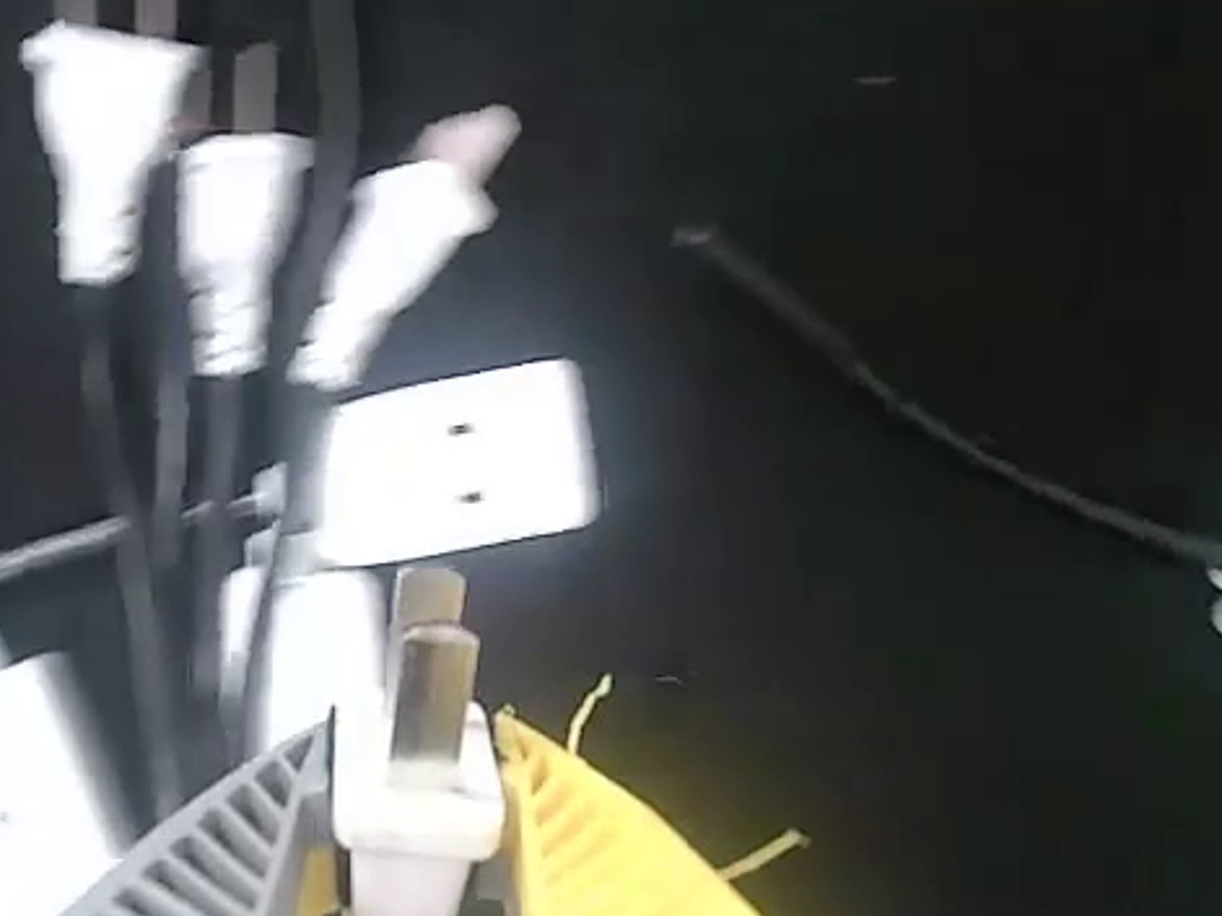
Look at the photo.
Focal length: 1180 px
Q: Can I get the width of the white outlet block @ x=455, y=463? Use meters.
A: 0.031m
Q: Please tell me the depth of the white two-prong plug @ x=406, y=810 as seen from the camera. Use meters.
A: 0.115m
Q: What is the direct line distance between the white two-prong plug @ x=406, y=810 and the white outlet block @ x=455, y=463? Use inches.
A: 4.2in
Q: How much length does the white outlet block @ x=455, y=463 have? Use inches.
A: 2.1in
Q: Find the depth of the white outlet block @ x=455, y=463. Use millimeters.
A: 212mm
